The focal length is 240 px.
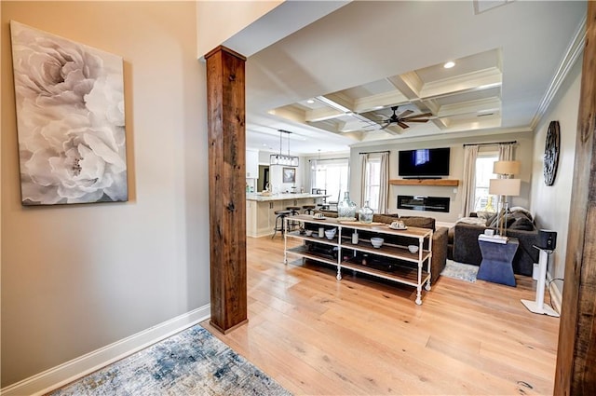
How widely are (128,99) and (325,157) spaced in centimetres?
998

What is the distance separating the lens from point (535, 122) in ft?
16.4

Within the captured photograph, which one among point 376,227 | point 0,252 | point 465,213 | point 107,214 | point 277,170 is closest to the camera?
point 0,252

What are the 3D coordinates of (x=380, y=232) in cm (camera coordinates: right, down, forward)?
(105, 44, 310)

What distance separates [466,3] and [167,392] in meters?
3.41

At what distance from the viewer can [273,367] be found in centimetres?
178

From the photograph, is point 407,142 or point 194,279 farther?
point 407,142

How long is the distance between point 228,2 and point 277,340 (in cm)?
276

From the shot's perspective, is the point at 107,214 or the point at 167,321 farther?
the point at 167,321

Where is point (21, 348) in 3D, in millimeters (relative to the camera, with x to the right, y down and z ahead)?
(-1679, 912, 1475)

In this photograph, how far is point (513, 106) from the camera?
13.4 ft

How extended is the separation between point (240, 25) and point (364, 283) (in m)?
3.15

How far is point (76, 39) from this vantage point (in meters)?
1.58

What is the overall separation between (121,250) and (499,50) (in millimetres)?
4395

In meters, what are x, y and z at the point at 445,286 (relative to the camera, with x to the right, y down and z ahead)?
(1.96, 1.17, 3.21)

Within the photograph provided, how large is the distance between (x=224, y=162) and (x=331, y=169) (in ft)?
31.7

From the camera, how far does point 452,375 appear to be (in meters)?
1.73

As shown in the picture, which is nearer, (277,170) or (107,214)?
(107,214)

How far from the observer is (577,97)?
2.48 metres

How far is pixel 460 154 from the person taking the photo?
6.59 m

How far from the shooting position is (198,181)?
88.9 inches

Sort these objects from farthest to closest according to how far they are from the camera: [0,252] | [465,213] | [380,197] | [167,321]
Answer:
[380,197] > [465,213] > [167,321] > [0,252]

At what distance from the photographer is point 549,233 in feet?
7.83
